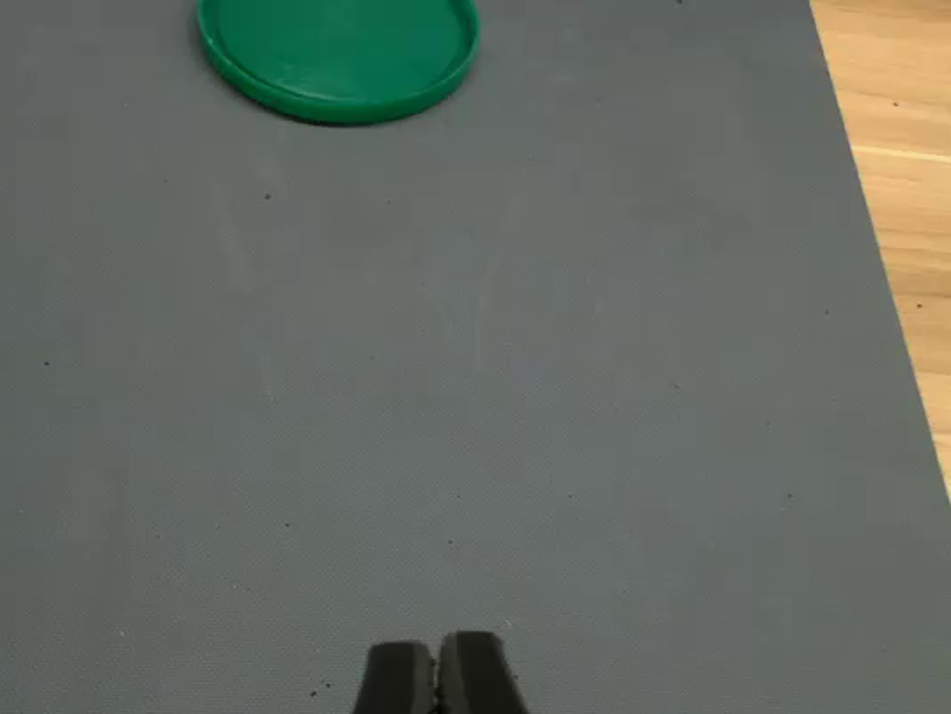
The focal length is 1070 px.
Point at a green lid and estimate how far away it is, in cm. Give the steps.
Position in the image: (340, 50)
Endpoints: (209, 62), (473, 62)
Size in pixels = 473 - 209 = 264 px
Real size ≈ 7.9 cm
Distance from the camera = focal length * real size / size in pixels = 1070 * 7.9 / 264 = 32.0 cm
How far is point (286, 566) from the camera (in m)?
0.238
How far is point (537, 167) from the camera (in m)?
0.320
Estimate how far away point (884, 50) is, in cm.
37.7
